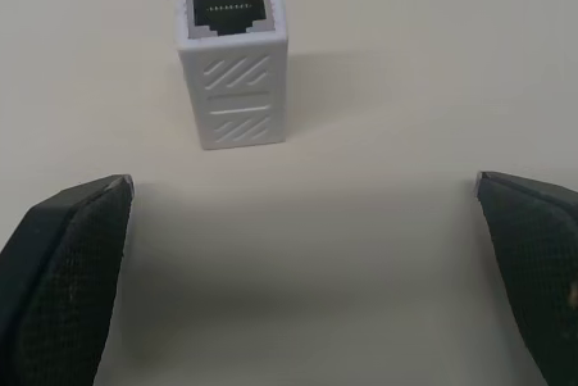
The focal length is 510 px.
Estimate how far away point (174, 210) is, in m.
0.105
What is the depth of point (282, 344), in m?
0.091
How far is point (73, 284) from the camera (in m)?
0.070
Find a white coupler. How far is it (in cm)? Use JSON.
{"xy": [232, 63], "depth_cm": 9.1}
